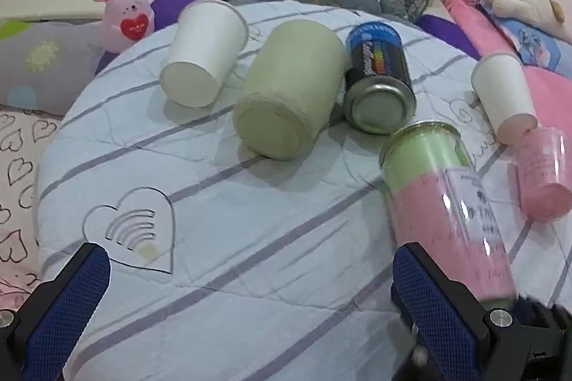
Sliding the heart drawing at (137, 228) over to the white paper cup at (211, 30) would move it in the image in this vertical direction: up.
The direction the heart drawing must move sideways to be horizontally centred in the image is right.
